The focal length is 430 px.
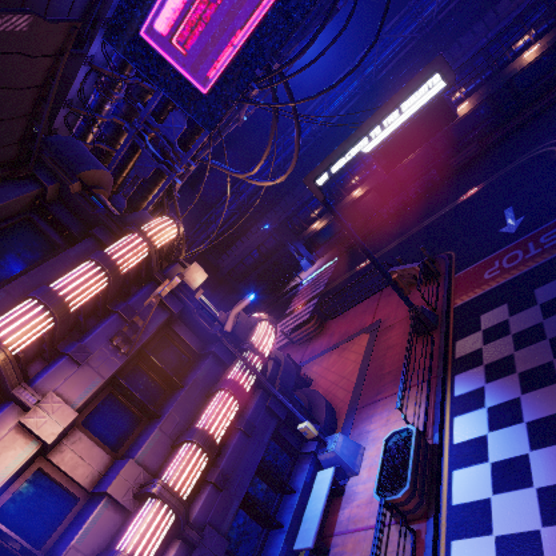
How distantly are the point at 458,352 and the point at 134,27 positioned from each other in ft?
48.3

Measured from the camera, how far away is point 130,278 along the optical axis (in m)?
11.6

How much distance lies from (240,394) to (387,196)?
31192 millimetres

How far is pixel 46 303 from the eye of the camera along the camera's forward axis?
9.05 m

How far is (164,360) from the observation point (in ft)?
40.3

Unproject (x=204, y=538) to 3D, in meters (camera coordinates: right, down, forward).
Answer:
(-1.72, 6.10, 9.31)

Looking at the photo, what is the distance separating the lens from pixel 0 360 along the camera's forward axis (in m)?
7.91

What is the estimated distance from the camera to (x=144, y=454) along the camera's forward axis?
961 cm

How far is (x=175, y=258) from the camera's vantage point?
49.7ft

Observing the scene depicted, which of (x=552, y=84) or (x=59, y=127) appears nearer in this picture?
(x=59, y=127)

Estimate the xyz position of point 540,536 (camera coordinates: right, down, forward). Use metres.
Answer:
(4.82, 4.75, 7.26)

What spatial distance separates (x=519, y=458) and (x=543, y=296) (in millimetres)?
6017

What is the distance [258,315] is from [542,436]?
982cm

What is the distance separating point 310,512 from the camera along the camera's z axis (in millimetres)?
10887

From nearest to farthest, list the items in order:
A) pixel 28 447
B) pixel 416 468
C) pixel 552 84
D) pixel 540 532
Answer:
pixel 540 532, pixel 28 447, pixel 416 468, pixel 552 84

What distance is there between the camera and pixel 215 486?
10340 millimetres

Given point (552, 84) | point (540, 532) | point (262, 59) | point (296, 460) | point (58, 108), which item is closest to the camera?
point (540, 532)

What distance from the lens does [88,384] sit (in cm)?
965

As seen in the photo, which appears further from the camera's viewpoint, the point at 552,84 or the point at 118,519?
the point at 552,84

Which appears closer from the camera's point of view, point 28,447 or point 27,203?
point 28,447

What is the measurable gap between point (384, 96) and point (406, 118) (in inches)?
942

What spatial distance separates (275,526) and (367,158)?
3233cm

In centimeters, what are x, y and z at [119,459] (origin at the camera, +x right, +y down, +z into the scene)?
(-376, 433, 968)
